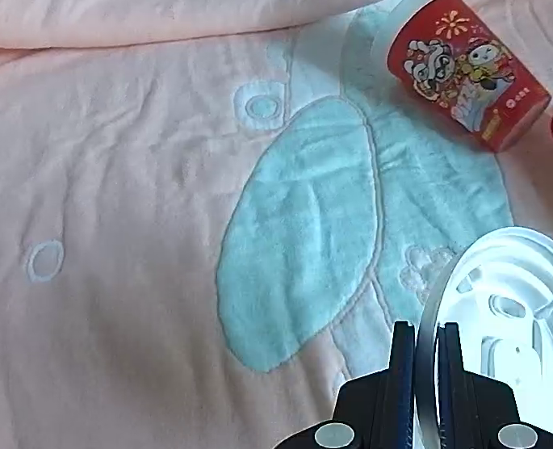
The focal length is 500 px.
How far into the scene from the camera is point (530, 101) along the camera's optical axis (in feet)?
0.93

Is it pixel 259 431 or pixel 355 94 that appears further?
pixel 355 94

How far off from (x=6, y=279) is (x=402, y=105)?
294 mm

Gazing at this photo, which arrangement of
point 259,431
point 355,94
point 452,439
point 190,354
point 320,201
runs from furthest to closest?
point 355,94, point 320,201, point 190,354, point 259,431, point 452,439

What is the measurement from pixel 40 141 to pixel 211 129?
0.419 feet

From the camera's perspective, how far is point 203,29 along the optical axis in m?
0.40

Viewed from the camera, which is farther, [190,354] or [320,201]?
[320,201]

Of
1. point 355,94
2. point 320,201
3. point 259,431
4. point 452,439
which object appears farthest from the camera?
point 355,94

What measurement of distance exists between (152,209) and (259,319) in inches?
3.75

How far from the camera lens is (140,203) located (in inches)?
11.54

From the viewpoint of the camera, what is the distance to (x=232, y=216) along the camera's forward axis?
0.29 metres

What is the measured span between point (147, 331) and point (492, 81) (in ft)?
0.84

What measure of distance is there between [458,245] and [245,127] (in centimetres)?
16.1

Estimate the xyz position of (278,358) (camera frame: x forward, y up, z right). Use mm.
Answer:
(235, -64, -1)

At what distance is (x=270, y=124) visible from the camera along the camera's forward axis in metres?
0.34

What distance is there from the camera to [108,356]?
23.3 centimetres

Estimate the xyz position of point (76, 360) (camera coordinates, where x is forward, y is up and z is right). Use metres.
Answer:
(0.231, -0.066, -0.105)

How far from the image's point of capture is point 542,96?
28.5 centimetres

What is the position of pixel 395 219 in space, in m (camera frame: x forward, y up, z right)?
(0.288, 0.003, 0.070)

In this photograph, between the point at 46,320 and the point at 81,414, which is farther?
the point at 46,320

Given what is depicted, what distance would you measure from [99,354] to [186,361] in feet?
0.15

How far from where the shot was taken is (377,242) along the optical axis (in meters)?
0.28

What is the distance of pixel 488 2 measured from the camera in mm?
435
